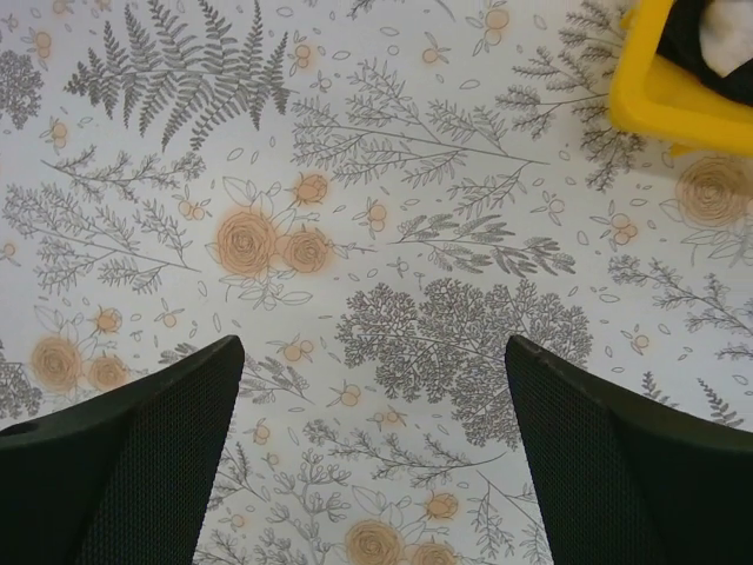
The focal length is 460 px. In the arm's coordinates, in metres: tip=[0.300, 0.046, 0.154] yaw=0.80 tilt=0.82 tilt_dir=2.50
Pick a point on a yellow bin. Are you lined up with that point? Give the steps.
Yellow bin: pixel (688, 123)
Spot straight below the gripper: (408, 303)
Gap right in the picture ≈ 0.129 m
Gap up in the picture ≈ 0.087 m
Picture right, in the arm's axes = (cos(yaw), sin(yaw)) = (cos(0.80), sin(0.80)) = (0.697, 0.717)
Picture up, in the arm's axes = (-sin(yaw), cos(yaw)) = (-0.717, 0.697)
Move = gap right × picture right + gap up × picture up = 0.129 × (0.697, 0.717) + 0.087 × (-0.717, 0.697) = (0.028, 0.153) m
Target = tip + move = (0.300, 0.046) + (0.028, 0.153) = (0.328, 0.199) m
Distance to move = √(0.028² + 0.153²) = 0.156 m
Lined up (within 0.02 m)? 0.156 ≥ 0.02, so no
